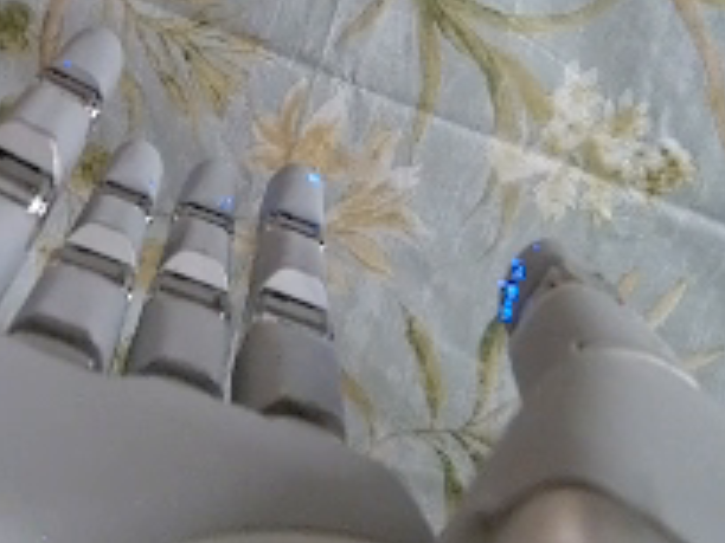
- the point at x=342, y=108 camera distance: 0.41 metres
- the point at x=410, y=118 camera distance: 0.41 metres
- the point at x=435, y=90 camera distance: 0.41 metres
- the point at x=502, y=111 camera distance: 0.42 metres
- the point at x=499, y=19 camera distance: 0.41 metres
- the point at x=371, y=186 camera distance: 0.42 metres
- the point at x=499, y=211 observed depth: 0.43 metres
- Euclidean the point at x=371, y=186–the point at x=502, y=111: 0.08 metres
